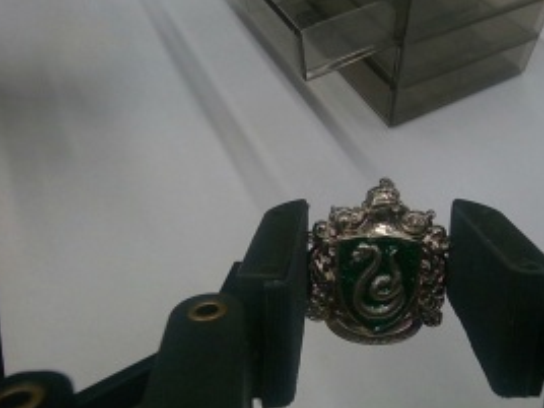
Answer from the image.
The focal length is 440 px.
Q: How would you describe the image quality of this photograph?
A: The image is somewhat soft and grainy, with rather dim lighting.
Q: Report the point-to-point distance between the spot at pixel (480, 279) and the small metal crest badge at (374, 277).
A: 0.8 in
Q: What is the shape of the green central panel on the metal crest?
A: It is shield-shaped.
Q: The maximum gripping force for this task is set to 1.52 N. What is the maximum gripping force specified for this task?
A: 1.52 N
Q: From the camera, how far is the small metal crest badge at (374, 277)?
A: 3.5 in
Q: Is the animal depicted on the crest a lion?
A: No, it is a snake.
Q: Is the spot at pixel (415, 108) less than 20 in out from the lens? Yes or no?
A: yes
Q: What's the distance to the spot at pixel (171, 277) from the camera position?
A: 10.3 in
